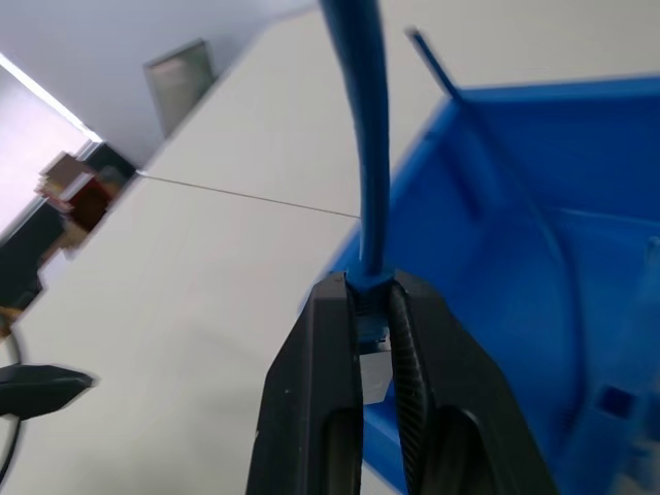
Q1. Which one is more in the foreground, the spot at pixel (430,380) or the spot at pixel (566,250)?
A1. the spot at pixel (430,380)

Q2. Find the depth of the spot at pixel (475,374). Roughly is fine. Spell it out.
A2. sixty-four millimetres

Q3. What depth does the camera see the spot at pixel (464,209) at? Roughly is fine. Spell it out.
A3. two hundred twenty-seven millimetres

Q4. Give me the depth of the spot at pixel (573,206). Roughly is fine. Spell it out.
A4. two hundred nine millimetres

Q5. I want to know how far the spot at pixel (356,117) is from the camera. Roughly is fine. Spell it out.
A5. sixty-four millimetres

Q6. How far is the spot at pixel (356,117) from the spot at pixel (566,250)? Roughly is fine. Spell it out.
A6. one hundred eighty-three millimetres

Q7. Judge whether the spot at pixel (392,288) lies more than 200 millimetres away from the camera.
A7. no

